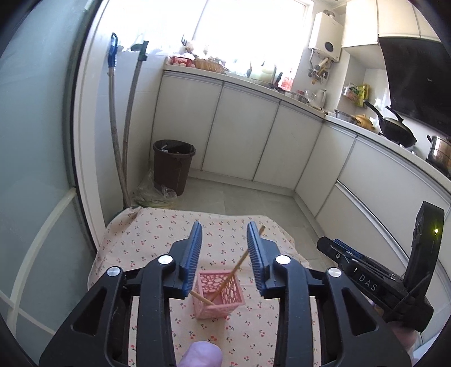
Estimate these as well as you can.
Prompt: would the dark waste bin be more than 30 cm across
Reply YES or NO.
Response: NO

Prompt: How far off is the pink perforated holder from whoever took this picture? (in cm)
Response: around 30.7 cm

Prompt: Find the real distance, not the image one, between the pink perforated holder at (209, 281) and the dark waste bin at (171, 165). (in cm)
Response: around 73.3 cm

